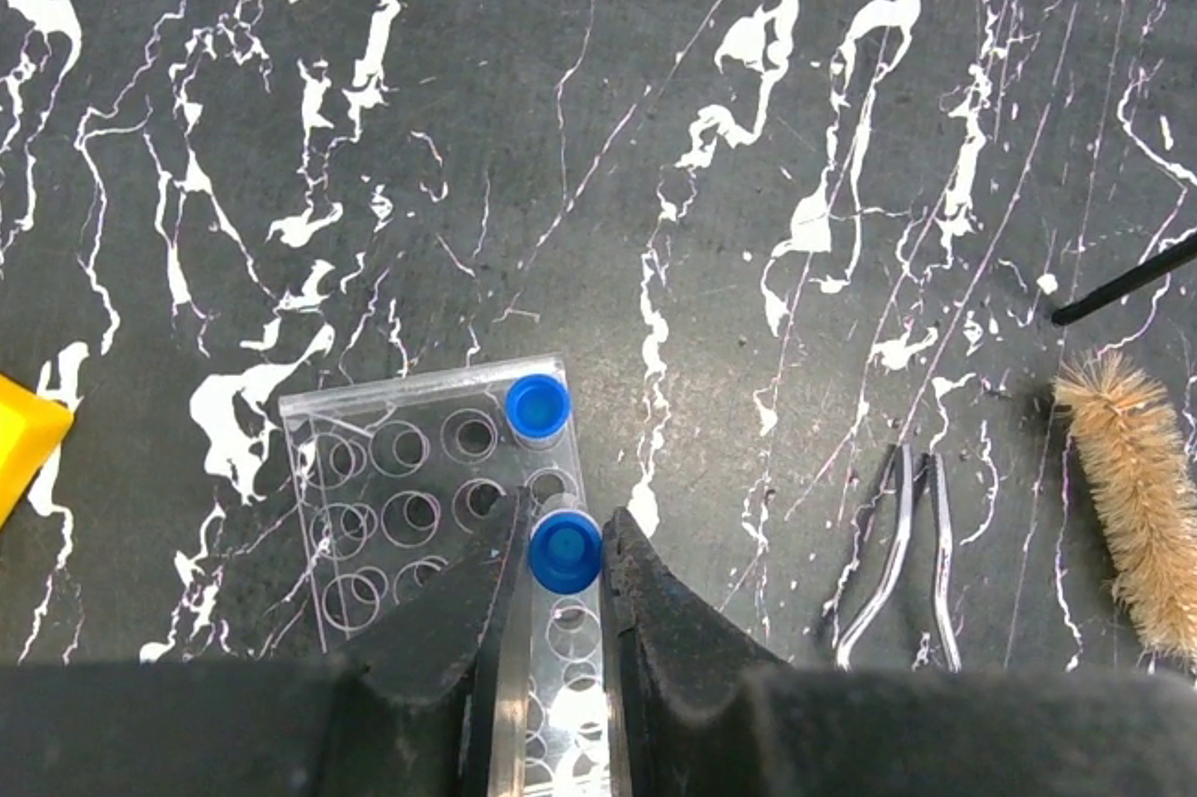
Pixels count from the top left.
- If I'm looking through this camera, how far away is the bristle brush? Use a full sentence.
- Along the camera's viewing axis, the bristle brush is 23 cm out.
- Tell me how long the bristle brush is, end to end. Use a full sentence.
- Judging from the image, the bristle brush is about 10 cm long.
